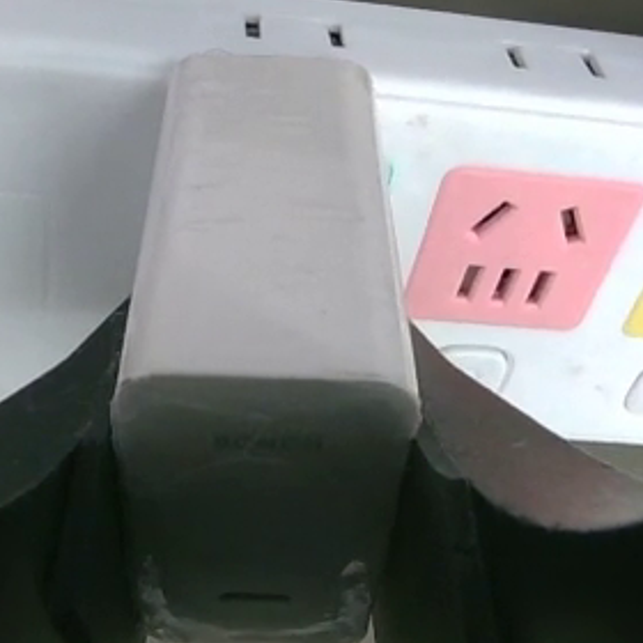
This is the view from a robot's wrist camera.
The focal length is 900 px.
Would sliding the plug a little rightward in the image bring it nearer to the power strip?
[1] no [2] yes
1

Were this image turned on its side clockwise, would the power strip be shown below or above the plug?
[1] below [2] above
2

